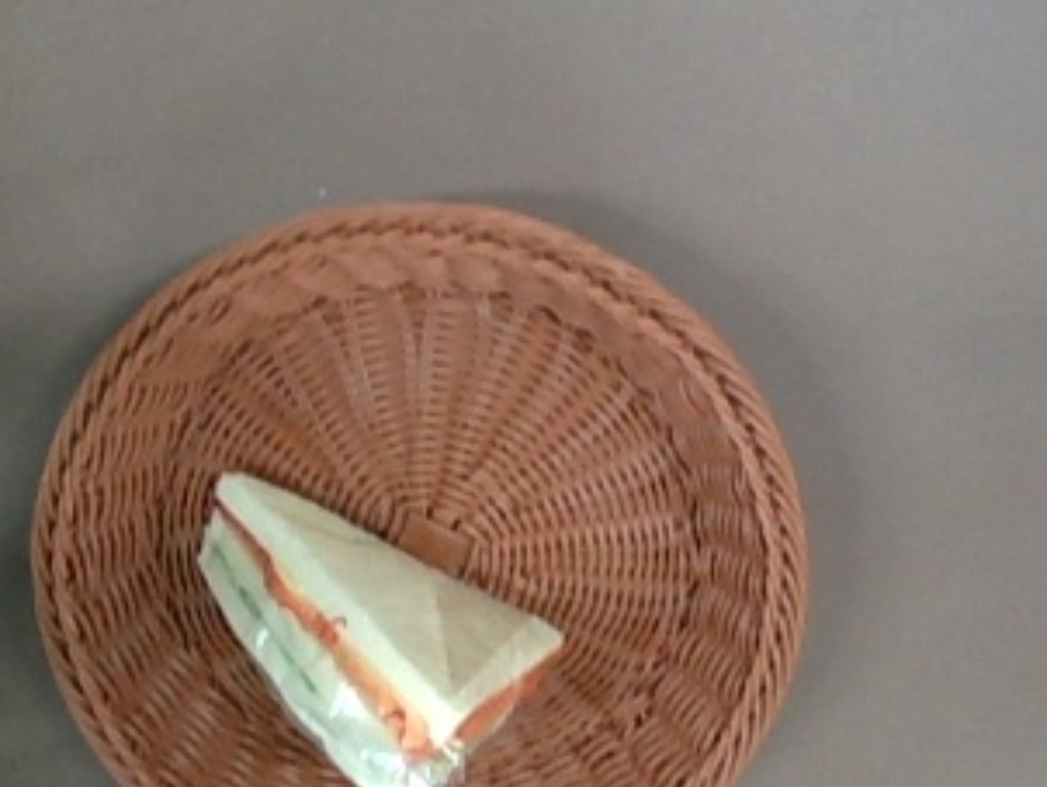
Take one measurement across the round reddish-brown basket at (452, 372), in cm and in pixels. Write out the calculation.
Actual size ≈ 29.1 cm
Edges: (36, 561), (806, 561)
Size in pixels = 806 - 36 = 770 px
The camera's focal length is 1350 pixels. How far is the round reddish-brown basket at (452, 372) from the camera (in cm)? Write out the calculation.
Depth = focal length * actual size / size in pixels = 1350 * 29.1 / 770 = 51.0 cm
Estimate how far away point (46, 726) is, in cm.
58.5
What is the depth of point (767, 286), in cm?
53.8
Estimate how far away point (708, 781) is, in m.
0.535
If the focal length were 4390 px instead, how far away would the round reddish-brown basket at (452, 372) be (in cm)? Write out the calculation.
Depth = focal length * actual size / size in pixels = 4390 * 29.1 / 770 = 165.9 cm
